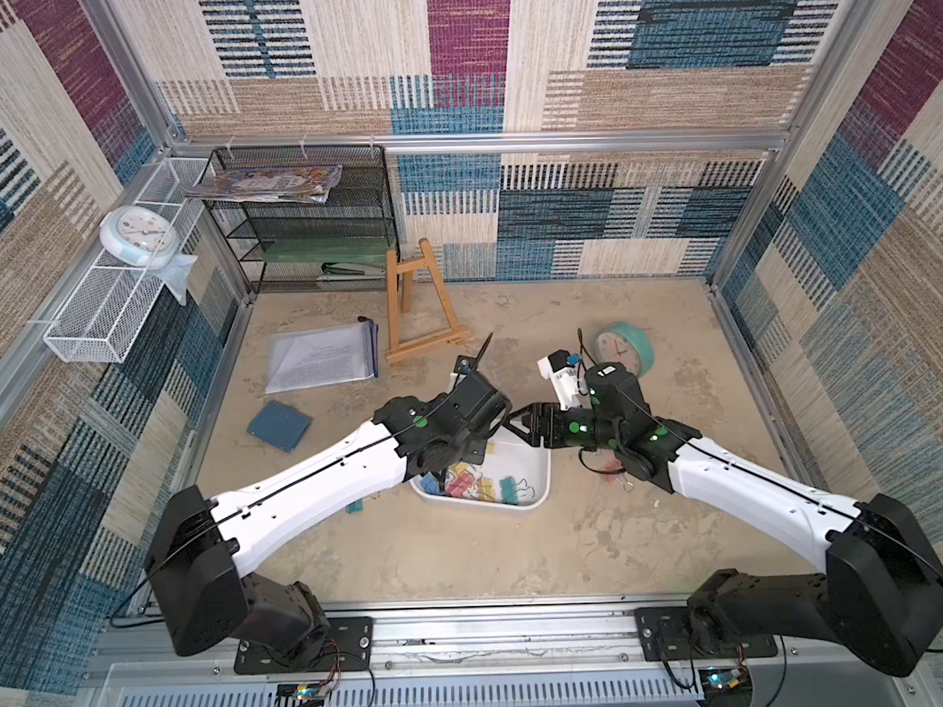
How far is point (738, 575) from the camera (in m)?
0.660
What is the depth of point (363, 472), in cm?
48.7
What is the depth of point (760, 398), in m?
1.060
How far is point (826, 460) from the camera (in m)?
0.911
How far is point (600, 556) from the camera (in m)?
0.829
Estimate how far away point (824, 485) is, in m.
0.919
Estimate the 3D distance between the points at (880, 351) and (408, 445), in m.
0.776
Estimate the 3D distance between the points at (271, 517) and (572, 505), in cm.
59.3
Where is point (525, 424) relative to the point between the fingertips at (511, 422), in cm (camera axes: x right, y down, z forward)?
2.5, 0.7, 1.6
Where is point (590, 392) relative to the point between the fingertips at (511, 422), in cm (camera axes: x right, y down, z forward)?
9.1, -6.7, -14.8
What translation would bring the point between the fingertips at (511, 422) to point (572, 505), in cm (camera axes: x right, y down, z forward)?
11.5, 16.2, 6.9
